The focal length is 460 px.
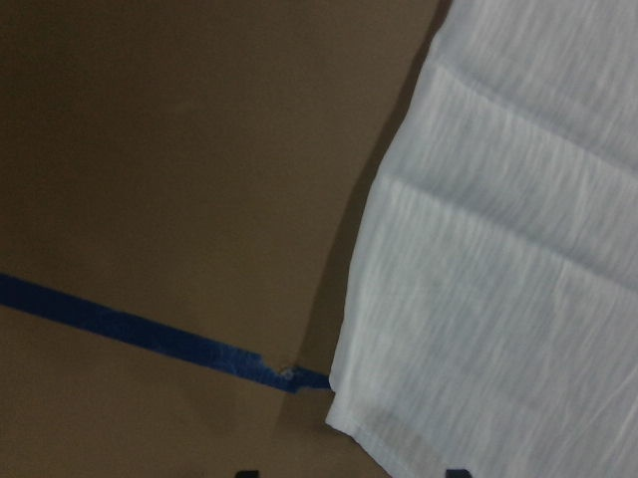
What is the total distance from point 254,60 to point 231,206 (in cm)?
4.9

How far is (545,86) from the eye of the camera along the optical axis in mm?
173

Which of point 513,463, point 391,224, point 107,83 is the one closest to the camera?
point 107,83

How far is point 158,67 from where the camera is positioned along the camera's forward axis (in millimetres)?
147

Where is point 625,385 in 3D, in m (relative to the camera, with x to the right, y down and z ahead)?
(0.128, 0.060, 0.193)

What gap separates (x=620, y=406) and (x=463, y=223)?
0.356 ft

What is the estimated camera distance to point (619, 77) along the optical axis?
17.9cm

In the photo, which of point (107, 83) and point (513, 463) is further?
point (513, 463)

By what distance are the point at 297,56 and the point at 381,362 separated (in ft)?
0.368

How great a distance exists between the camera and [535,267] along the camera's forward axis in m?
0.180

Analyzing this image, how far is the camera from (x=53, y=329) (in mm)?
149

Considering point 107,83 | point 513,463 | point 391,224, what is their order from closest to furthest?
point 107,83
point 391,224
point 513,463

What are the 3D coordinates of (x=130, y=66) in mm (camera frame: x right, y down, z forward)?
(-60, -55, 146)

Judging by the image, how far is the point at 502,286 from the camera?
7.01 inches

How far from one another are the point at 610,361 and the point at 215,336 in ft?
0.524

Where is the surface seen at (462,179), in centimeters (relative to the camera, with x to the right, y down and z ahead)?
(5.2, -2.3, 17.0)

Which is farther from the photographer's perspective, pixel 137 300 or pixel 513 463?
pixel 513 463

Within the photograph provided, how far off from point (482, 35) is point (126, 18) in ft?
0.398

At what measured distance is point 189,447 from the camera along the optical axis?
0.161 m

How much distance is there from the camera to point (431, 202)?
168mm

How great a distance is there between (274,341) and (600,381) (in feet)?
0.448

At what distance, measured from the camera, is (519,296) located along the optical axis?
18.0 centimetres

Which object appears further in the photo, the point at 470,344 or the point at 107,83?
the point at 470,344
